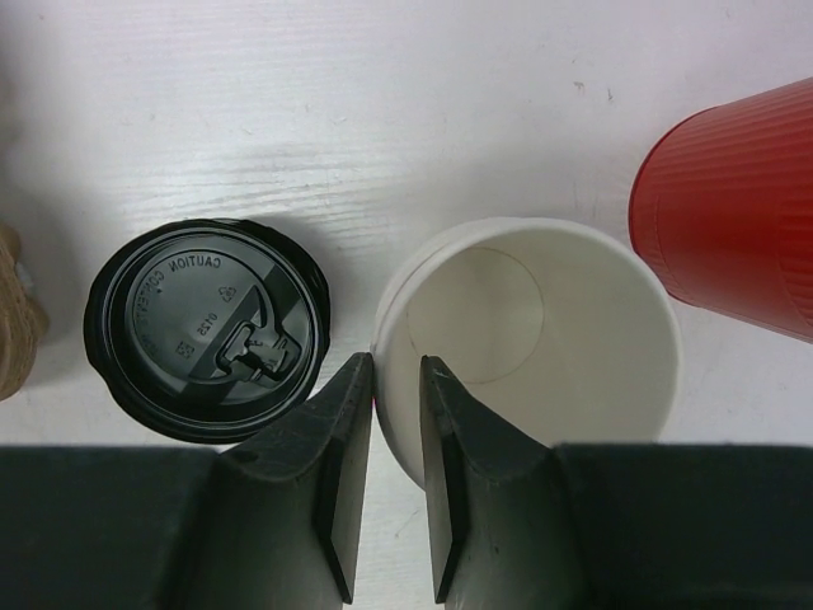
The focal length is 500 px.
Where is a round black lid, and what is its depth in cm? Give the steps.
Location: (207, 317)
Edges: (85, 331), (328, 331)
Size in pixels = 328 − 85 = 243 px
Physical size ≈ 9.5 cm
Distance from the camera = focal length × physical size / size in pixels = 500 × 9.5 / 243 = 19.5 cm
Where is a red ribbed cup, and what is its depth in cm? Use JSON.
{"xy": [720, 200], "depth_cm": 18.7}
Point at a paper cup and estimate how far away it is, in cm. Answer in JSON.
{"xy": [549, 318], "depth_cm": 22.0}
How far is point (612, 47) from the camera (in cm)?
24.8
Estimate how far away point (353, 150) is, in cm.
25.5
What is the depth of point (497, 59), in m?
0.248
